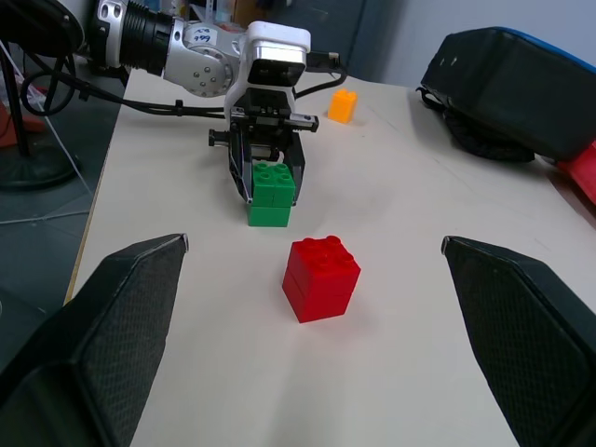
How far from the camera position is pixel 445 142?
1.953 feet

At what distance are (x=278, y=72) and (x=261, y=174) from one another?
8.2cm

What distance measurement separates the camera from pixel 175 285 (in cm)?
9.5

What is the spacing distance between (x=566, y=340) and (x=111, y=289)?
0.251ft

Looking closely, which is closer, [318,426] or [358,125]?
[318,426]

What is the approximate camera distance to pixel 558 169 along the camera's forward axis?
1.993ft

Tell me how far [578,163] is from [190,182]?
528mm

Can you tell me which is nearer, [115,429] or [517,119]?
[115,429]

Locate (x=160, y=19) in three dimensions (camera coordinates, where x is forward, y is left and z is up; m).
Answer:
(0.341, 0.124, 0.189)

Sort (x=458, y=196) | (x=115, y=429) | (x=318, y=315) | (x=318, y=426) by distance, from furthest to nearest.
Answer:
1. (x=458, y=196)
2. (x=318, y=315)
3. (x=318, y=426)
4. (x=115, y=429)

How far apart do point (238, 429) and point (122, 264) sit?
0.412 ft

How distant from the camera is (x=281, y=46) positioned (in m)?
0.274

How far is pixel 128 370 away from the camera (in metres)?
0.065

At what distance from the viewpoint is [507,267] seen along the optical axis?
7.3 cm

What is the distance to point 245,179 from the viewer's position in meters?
0.287

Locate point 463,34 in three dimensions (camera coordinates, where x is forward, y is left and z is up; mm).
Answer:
(613, -285, 312)

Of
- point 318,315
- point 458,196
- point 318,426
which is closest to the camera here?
point 318,426

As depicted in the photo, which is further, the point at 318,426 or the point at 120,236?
the point at 120,236

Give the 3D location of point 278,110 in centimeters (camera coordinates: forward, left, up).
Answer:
(31.6, 1.2, 9.5)

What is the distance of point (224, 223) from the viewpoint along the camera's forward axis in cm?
29.1

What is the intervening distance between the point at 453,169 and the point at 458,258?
44.9 centimetres

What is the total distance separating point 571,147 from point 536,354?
57.2cm

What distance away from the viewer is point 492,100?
0.497 metres
